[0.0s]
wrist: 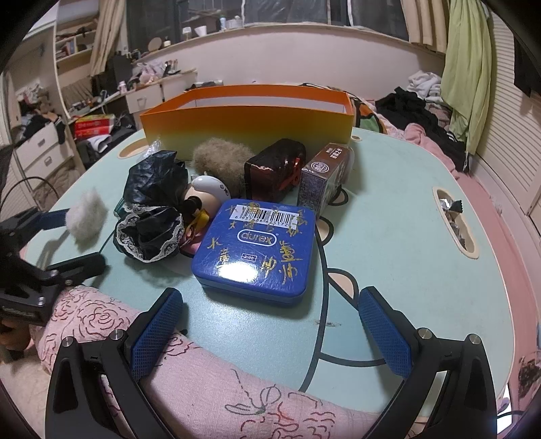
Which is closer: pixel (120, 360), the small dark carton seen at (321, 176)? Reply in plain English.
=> Of the two, pixel (120, 360) and the small dark carton seen at (321, 176), the one nearest the camera is pixel (120, 360).
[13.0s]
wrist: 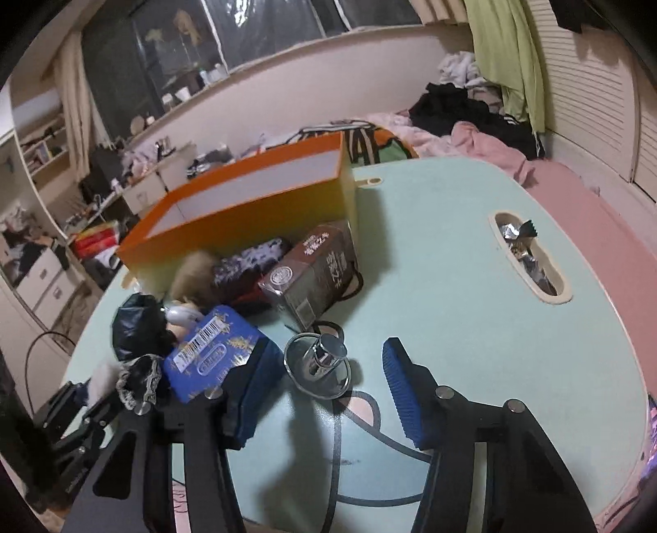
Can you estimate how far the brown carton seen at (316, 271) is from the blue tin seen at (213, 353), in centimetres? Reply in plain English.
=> A straight line from the blue tin seen at (213, 353) to the brown carton seen at (316, 271) would be 7.7 cm long.
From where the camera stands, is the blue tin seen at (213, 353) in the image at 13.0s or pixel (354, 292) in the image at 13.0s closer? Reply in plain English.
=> Of pixel (354, 292) in the image at 13.0s and the blue tin seen at (213, 353) in the image at 13.0s, the one nearer the lens is the blue tin seen at (213, 353) in the image at 13.0s.
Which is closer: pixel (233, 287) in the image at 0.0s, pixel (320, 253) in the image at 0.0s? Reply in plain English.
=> For pixel (233, 287) in the image at 0.0s versus pixel (320, 253) in the image at 0.0s, closer to the camera is pixel (233, 287) in the image at 0.0s.
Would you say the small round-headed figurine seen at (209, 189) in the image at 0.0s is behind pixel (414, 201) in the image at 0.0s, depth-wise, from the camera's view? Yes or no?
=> No.
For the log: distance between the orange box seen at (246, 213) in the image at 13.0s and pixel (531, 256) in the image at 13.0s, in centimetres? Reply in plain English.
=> A string stretched from the orange box seen at (246, 213) in the image at 13.0s to pixel (531, 256) in the image at 13.0s would measure 21.1 cm.
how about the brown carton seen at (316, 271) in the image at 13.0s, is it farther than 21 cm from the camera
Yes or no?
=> No.
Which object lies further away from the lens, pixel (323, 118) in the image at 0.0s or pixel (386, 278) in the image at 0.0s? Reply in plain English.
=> Checking pixel (323, 118) in the image at 0.0s against pixel (386, 278) in the image at 0.0s, the farther from the camera turns out to be pixel (323, 118) in the image at 0.0s.
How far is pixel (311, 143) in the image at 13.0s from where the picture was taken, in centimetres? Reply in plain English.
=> Relative to the camera, pixel (311, 143) in the image at 13.0s sits at a depth of 24.0 cm.
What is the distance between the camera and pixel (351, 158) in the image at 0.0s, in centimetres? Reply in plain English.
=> From where the picture was taken, pixel (351, 158) in the image at 0.0s is about 17.1 cm away.
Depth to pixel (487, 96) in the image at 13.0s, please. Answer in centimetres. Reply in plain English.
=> Seen from the camera, pixel (487, 96) in the image at 13.0s lies at a depth of 76.8 cm.
